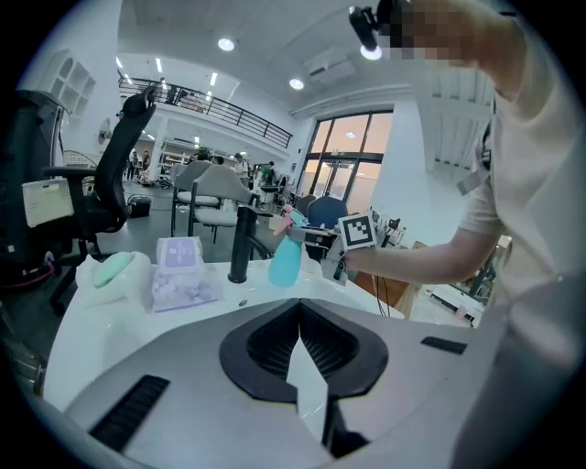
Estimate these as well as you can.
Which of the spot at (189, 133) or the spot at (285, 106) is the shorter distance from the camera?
The spot at (189, 133)
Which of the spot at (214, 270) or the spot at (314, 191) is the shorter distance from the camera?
The spot at (214, 270)
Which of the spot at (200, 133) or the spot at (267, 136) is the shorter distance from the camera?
The spot at (200, 133)
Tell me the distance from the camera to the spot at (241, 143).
Approx. 16.1 feet
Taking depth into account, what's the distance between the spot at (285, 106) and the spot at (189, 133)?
Approx. 14.1 feet
